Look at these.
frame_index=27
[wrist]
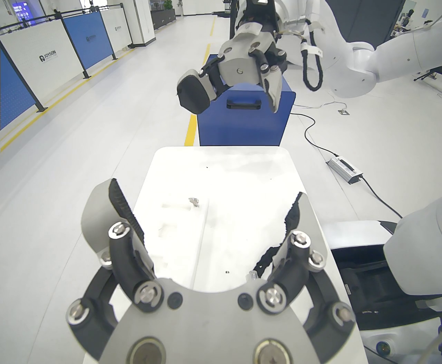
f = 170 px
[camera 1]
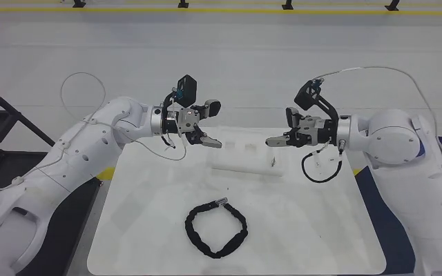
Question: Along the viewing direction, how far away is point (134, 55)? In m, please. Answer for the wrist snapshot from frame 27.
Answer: 4.35 m

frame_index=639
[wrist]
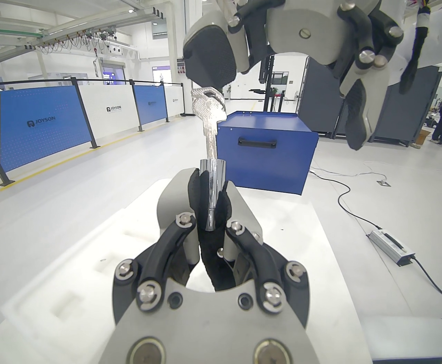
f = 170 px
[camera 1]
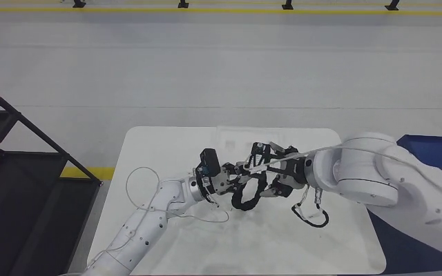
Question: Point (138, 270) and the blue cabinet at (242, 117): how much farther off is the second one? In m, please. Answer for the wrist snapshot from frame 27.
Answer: 0.65 m

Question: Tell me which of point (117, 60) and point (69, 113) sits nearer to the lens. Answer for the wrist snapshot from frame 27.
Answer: Point (69, 113)

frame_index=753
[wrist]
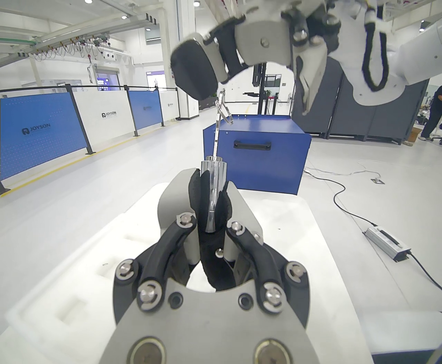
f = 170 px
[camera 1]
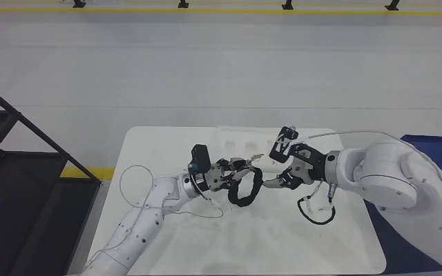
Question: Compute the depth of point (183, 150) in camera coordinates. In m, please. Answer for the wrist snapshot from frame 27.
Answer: 0.75 m

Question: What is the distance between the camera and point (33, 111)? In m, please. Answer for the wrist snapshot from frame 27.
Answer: 2.44 m

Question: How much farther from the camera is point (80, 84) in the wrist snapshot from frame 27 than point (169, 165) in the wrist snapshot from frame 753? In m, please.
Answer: 0.66 m

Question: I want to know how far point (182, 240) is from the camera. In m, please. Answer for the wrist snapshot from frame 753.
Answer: 0.08 m

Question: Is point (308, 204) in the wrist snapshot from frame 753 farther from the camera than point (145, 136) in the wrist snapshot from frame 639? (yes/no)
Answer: No

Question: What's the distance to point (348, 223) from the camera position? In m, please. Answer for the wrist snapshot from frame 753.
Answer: 1.34 m

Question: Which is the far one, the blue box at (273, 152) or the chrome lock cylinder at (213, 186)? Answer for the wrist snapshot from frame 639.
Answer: The blue box

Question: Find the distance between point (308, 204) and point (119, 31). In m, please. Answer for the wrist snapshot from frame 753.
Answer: 6.50 m

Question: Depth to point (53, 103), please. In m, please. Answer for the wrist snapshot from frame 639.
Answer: 2.32 m

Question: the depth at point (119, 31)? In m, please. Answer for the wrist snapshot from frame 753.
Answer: 4.41 m

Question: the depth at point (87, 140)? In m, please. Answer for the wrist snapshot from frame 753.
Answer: 3.00 m

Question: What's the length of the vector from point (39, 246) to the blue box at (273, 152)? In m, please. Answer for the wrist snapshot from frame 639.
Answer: 1.69 m

